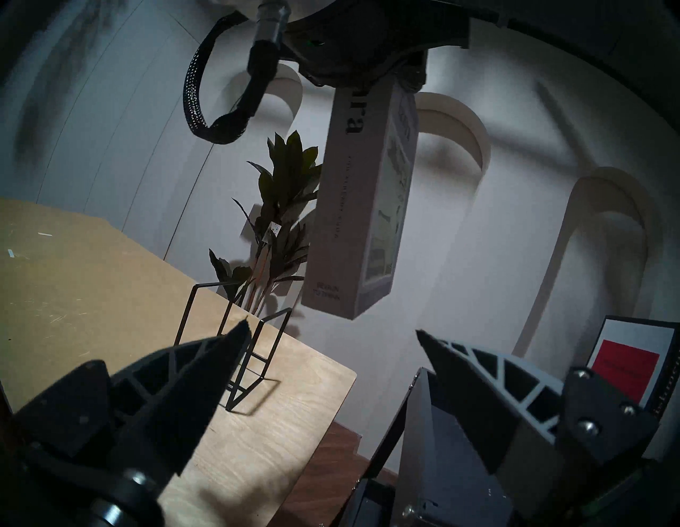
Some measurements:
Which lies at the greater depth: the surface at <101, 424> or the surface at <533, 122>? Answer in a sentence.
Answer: I'd go with the surface at <533, 122>.
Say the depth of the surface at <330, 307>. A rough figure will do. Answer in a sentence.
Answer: I'd estimate 0.20 meters.
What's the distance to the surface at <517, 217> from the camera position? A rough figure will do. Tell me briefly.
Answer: Around 1.31 meters.
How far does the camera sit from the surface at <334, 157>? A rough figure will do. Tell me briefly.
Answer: Somewhere near 0.20 meters.
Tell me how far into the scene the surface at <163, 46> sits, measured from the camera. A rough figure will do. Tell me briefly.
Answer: Roughly 1.61 meters.
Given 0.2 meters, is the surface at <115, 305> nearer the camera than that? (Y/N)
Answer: N
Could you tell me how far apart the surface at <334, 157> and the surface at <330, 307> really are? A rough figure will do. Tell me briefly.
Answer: Best guess: 0.12 meters.
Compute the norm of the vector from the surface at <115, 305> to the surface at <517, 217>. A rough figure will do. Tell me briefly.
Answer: About 1.69 meters apart.
